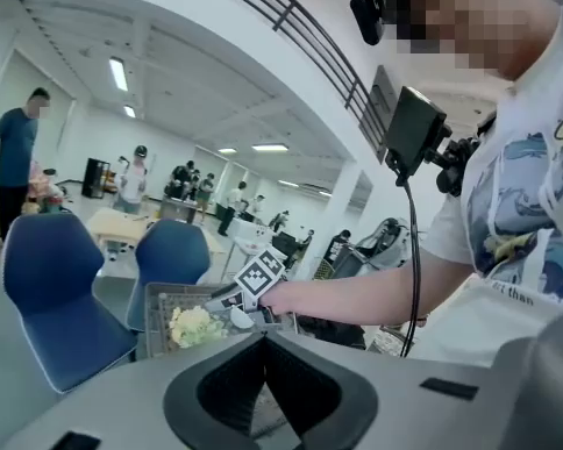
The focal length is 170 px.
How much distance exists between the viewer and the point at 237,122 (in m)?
3.313

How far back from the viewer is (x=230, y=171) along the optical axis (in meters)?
5.396

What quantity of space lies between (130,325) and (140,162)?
2.010m

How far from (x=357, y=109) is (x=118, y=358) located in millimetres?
3921

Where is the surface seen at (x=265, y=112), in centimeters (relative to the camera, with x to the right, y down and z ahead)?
(-21.1, -180.7, 260.0)

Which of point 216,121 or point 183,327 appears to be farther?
point 216,121

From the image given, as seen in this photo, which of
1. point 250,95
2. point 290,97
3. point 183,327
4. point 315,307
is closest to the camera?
point 315,307

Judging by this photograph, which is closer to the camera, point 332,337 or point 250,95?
point 332,337

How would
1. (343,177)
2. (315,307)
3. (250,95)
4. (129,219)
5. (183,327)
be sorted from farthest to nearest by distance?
(343,177)
(250,95)
(129,219)
(183,327)
(315,307)

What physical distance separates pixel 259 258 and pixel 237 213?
466.4 centimetres

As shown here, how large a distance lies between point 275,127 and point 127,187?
9.295 feet

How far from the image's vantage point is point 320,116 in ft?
6.797

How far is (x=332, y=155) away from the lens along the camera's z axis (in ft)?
12.267

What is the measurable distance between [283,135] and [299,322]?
360.9 centimetres

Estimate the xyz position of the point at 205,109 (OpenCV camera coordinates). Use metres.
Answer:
(-1.576, -2.573, 3.331)

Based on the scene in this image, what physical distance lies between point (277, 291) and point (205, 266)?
0.806m

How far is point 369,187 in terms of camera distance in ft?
12.600

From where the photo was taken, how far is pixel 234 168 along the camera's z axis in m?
5.411

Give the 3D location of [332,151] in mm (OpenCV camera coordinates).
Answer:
(1059, -1528, 3563)

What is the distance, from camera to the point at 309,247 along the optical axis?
10.428ft

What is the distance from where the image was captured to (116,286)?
110.3cm

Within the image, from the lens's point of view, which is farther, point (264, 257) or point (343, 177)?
point (343, 177)

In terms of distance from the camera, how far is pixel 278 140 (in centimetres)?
390.6
